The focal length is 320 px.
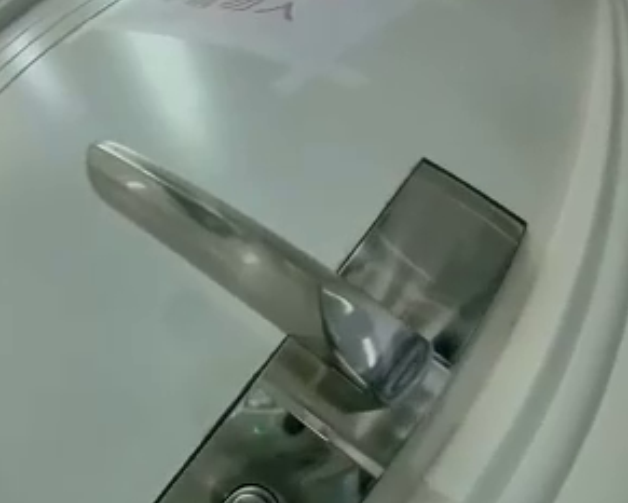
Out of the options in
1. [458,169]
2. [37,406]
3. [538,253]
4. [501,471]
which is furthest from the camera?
[458,169]

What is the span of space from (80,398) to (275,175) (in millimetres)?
163

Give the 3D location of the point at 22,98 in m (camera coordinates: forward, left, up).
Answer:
(0.258, 0.280, 0.184)

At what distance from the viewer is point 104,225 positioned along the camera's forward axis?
0.576ft

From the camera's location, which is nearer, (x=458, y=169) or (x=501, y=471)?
(x=501, y=471)

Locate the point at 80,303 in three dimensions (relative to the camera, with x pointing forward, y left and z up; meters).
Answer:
(0.150, 0.128, -0.022)

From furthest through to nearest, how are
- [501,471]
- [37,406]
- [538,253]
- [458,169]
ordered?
[458,169], [538,253], [37,406], [501,471]

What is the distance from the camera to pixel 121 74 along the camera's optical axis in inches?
10.08

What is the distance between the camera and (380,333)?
0.275 ft

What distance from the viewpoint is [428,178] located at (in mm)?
193

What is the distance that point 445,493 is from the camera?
0.330 ft

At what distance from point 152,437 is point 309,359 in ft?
0.270

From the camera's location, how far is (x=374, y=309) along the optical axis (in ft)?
0.283

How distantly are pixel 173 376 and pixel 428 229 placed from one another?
0.484 ft

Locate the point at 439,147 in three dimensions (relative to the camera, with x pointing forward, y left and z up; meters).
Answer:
(0.210, -0.078, 0.066)

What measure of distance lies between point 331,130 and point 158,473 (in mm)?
217

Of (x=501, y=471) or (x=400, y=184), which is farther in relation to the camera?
(x=400, y=184)

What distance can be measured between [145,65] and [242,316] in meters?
0.251

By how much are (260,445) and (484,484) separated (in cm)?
8.8

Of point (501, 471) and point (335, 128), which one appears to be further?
point (335, 128)

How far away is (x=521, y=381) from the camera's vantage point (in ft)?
0.420

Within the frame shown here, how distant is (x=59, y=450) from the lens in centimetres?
10.8

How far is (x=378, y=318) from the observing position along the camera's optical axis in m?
0.085
